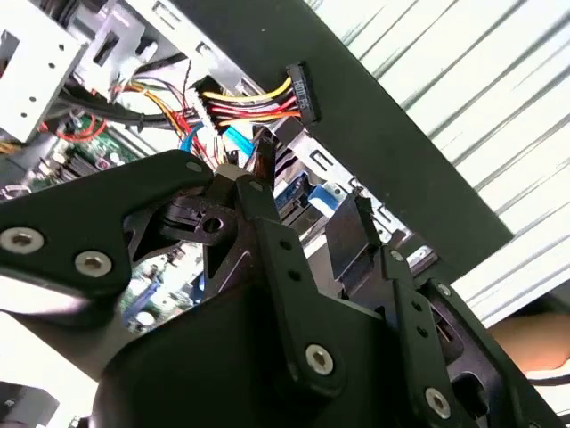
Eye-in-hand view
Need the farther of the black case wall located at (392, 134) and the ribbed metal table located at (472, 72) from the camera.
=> ribbed metal table
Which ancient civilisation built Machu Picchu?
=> The Inca
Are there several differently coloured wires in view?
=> Yes, including yellow and red ones.
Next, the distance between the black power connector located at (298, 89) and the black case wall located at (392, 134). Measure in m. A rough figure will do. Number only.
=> 0.05
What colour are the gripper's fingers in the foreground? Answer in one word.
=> Black
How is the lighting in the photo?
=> The scene is brightly lit, with some pale areas washed out.
